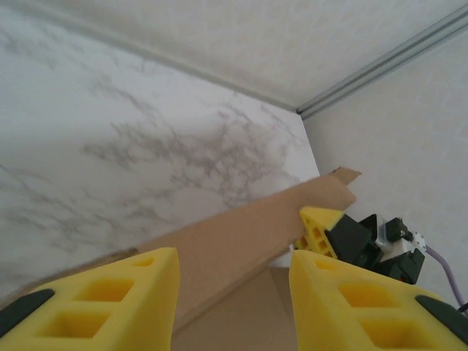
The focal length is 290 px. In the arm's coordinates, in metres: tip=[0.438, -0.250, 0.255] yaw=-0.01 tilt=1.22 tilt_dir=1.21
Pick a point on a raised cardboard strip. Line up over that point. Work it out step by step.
Raised cardboard strip: pixel (248, 235)
Spot straight below the gripper: (44, 314)
Error right in the image ≈ 0.090 m
Error up in the image ≈ 0.055 m
Image right, in the arm's axes = (cos(yaw), sin(yaw)) = (cos(-0.01), sin(-0.01)) = (1.000, -0.010)
Image up, in the arm's axes = (-sin(yaw), cos(yaw)) = (0.010, 1.000)
Move = error right × image right + error up × image up = 0.090 × (1.000, -0.010) + 0.055 × (0.010, 1.000) = (0.091, 0.054) m
Goal = tip + move = (0.438, -0.250) + (0.091, 0.054) = (0.529, -0.196) m
Length of the move = √(0.091² + 0.054²) = 0.106 m
Lined up to begin with (within 0.02 m)? 0.106 ≥ 0.02, so no
